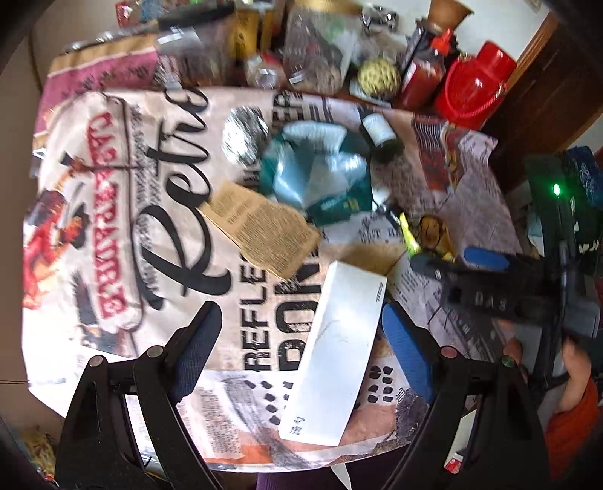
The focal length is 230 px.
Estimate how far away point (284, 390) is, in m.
0.16
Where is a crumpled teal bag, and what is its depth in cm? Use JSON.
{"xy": [316, 177], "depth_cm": 17.5}
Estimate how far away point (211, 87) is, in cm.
22.1
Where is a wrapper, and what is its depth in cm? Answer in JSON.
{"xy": [433, 234], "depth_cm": 21.0}
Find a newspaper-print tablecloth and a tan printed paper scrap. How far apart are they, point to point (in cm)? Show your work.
Newspaper-print tablecloth: pixel (113, 211), depth ≈ 18.8 cm
Tan printed paper scrap: pixel (264, 225), depth ≈ 15.9 cm
Gap in the image plane ≈ 18.0 cm
Depth gap = 18.8 − 15.9 = 2.9 cm
Straight-line distance = √(gap in the image plane² + depth gap²) = √(18.0² + 2.9²) = 18.2 cm
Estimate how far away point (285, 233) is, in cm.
15.5
